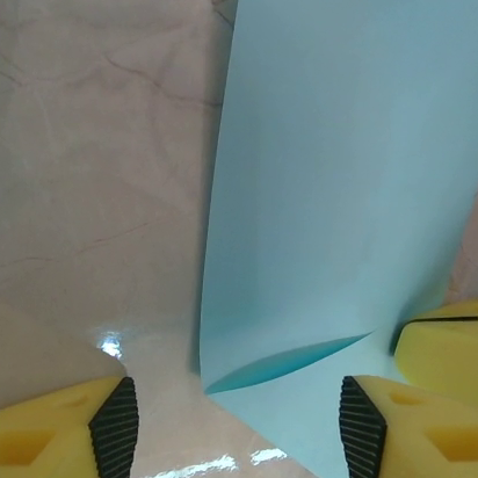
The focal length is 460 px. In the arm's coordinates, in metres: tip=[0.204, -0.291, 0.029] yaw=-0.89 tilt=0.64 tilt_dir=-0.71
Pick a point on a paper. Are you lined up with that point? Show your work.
Paper: at (375, 57)
Where the gripper would land if lowered straight down: (204, 368)
Offset right in the picture ≈ 0.046 m
Offset up in the picture ≈ 0.065 m
Picture right, in the arm's axes = (cos(yaw), sin(yaw)) = (cos(-0.89), sin(-0.89)) = (0.629, -0.777)
Picture up, in the arm's axes = (-sin(yaw), cos(yaw)) = (0.777, 0.629)
Move = offset right × picture right + offset up × picture up = 0.046 × (0.629, -0.777) + 0.065 × (0.777, 0.629) = (0.079, 0.005) m
New position = tip + move = (0.204, -0.291) + (0.079, 0.005) = (0.283, -0.286) m
Length of the move = √(0.079² + 0.005²) = 0.079 m
Lined up (within 0.02 m)? 0.079 ≥ 0.02, so no
